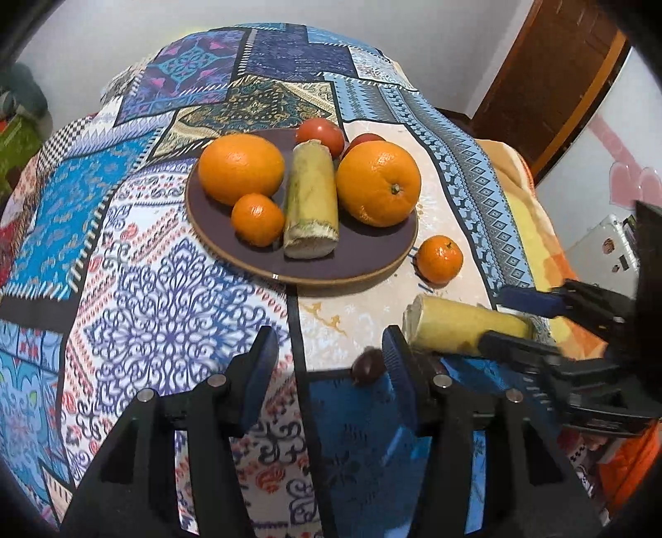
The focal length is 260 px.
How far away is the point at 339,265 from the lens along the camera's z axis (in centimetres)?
16.8

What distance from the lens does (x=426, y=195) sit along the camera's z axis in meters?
0.242

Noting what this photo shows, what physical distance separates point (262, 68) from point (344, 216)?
0.320 m

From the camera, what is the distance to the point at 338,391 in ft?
0.426

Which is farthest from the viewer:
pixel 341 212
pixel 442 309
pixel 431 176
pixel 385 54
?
pixel 385 54

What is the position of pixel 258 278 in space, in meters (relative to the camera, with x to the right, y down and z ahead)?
(-0.046, 0.007, 0.157)

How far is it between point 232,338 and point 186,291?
0.145 ft

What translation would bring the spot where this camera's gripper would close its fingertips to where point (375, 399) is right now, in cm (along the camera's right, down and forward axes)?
(2.5, 4.1, 0.1)

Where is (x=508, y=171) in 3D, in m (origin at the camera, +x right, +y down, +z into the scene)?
(0.232, -0.125, 0.259)

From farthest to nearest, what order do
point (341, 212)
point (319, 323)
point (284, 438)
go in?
point (341, 212)
point (319, 323)
point (284, 438)

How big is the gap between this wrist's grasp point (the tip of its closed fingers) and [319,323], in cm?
2.3

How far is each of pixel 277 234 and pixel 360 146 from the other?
87 mm

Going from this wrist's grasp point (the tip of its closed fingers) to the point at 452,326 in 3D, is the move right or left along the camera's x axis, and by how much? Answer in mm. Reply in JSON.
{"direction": "right", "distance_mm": 68}

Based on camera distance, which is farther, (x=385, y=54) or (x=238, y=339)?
(x=385, y=54)

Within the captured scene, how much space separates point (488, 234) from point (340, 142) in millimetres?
173

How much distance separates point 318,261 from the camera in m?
0.169

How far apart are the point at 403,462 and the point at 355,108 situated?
397 millimetres

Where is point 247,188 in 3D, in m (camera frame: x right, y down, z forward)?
(-0.055, -0.052, 0.155)

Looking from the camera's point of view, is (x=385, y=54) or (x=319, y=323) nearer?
(x=319, y=323)

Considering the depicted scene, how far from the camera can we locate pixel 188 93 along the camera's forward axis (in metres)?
0.276

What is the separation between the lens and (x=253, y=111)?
270 mm

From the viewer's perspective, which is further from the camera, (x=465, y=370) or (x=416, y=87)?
(x=416, y=87)

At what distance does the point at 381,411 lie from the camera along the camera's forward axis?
0.417 ft

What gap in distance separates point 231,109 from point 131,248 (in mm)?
229

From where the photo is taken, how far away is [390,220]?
0.600 feet

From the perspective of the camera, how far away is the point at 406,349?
9.6cm

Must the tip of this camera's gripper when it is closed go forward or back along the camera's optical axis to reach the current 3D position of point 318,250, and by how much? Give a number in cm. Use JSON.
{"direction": "forward", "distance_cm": 3.0}
